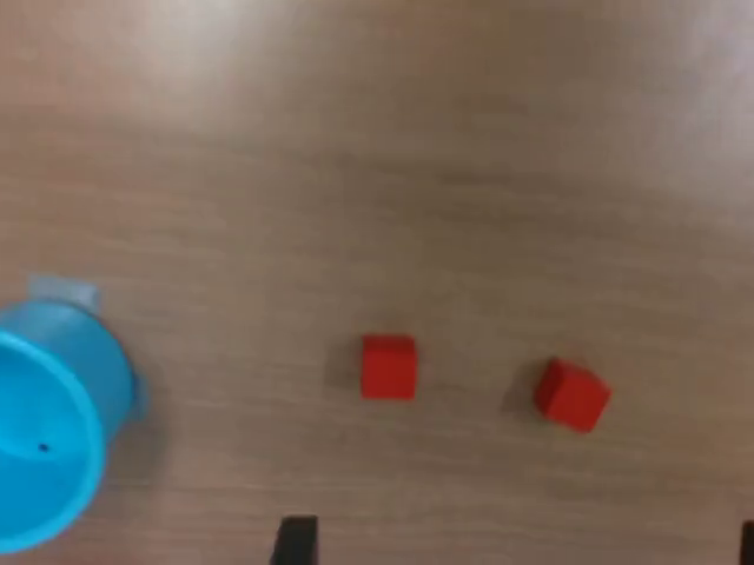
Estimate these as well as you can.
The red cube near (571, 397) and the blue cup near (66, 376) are 9 in apart.
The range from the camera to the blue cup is 11 in.
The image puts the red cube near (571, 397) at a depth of 14 in.
